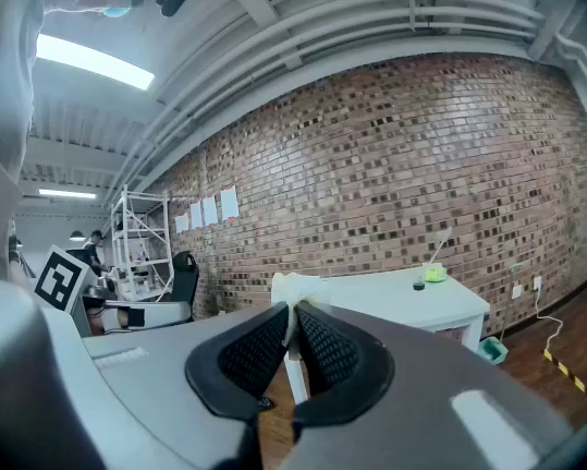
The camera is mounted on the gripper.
Does the spot at pixel column 432, row 246 lie beyond 40 centimetres of the camera? yes
Guess how far the spot at pixel column 395, row 276 is from the lens. 84.6 centimetres
depth of the spot at pixel column 367, row 215 101.6 centimetres
What's the 3D distance the spot at pixel column 432, row 171 to the spot at pixel column 395, row 276? 71.3 centimetres
Please tell me the depth of the spot at pixel column 153, row 236 as seen from the camera. 218.0 centimetres
camera to the spot at pixel column 258, row 134 distance pls 132.8 centimetres
How distant is the spot at pixel column 258, row 134 from the spot at pixel column 432, row 246? 164.5 centimetres
camera to the spot at pixel column 432, row 171 distance pls 81.8 centimetres
